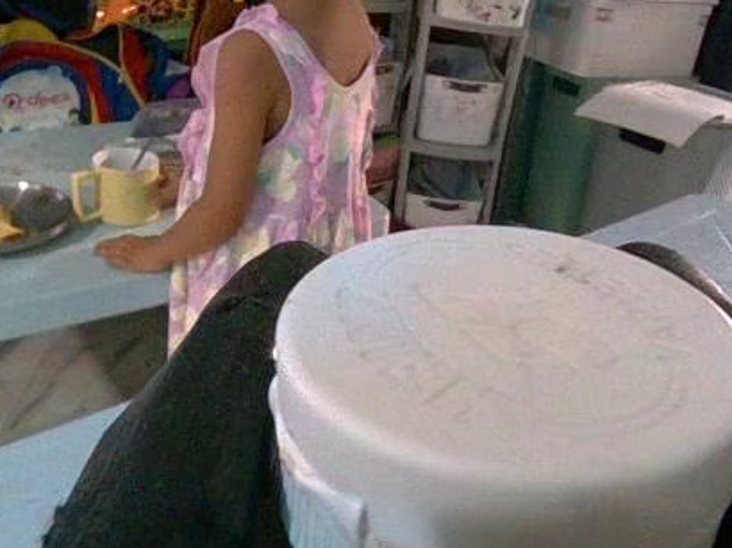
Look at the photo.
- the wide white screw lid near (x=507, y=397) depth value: 61 millimetres.
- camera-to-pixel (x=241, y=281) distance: 79 millimetres.
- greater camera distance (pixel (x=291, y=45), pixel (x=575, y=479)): Pixel (x=291, y=45).
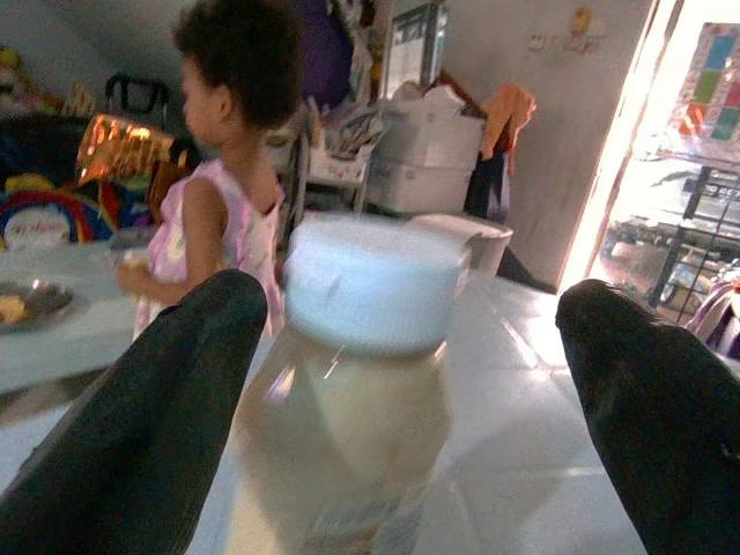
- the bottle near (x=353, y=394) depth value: 90 millimetres.
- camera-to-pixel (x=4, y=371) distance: 710 millimetres.
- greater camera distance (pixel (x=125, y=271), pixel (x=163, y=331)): Pixel (x=125, y=271).
